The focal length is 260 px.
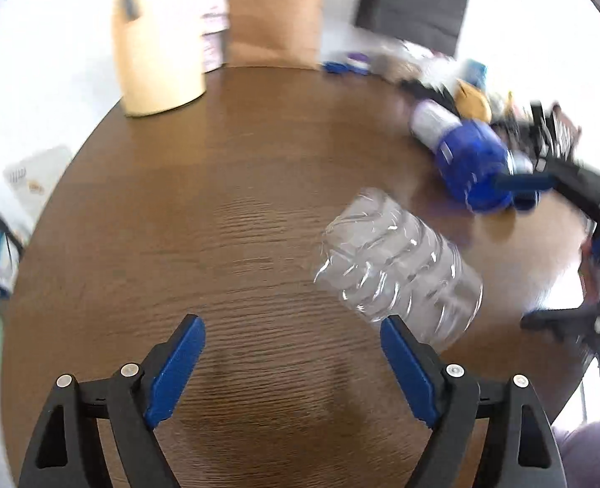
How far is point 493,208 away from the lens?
0.718 feet

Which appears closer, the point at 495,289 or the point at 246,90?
the point at 495,289

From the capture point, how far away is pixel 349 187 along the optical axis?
235 mm

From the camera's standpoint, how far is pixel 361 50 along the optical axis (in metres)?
0.521

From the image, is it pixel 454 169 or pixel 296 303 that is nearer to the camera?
pixel 296 303

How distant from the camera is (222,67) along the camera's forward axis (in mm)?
453

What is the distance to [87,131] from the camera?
280 mm

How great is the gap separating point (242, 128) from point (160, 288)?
21.3cm

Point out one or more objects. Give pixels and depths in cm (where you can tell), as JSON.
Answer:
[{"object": "clear ribbed plastic cup", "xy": [398, 266]}, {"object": "round brown wooden table", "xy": [231, 190], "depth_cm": 21.3}]

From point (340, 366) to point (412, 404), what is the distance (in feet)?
0.231

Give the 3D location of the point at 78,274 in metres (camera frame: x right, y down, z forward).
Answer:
(-0.172, 0.023, 0.144)

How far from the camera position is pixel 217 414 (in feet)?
0.369

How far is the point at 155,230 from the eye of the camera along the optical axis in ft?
0.585

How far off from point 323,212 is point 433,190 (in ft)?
0.462

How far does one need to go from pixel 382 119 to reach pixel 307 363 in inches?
14.15

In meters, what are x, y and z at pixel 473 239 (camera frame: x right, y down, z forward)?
(0.177, -0.005, 0.220)

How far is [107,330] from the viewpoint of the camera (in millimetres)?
126
